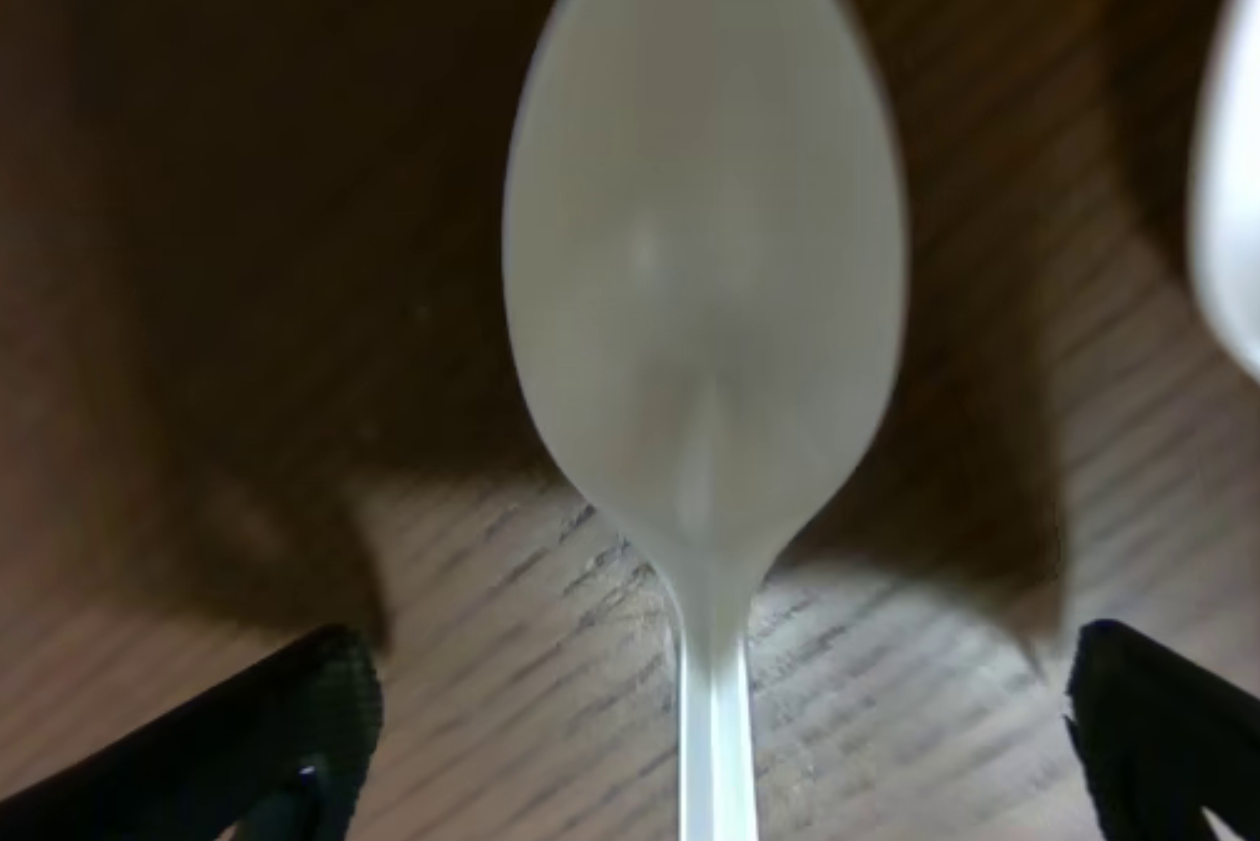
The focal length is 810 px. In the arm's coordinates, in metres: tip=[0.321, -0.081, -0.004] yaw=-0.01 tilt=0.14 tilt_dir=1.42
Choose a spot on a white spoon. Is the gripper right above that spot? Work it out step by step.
White spoon: at (707, 198)
Spot straight below the gripper: (706, 656)
Offset right in the image ~ -0.001 m
Offset up in the image ~ 0.057 m
Image right, in the arm's axes = (cos(yaw), sin(yaw)) = (cos(-0.01), sin(-0.01)) = (1.000, -0.010)
Image up, in the arm's axes = (-sin(yaw), cos(yaw)) = (0.010, 1.000)
Move = offset right * image right + offset up * image up = -0.001 * (1.000, -0.010) + 0.057 * (0.010, 1.000) = (0.000, 0.057) m
Target = tip + move = (0.321, -0.081) + (0.000, 0.057) = (0.321, -0.024) m
Distance to move = sqrt(0.000**2 + 0.057**2) = 0.057 m
Lined up (within 0.02 m)? 0.057 >= 0.02, so no
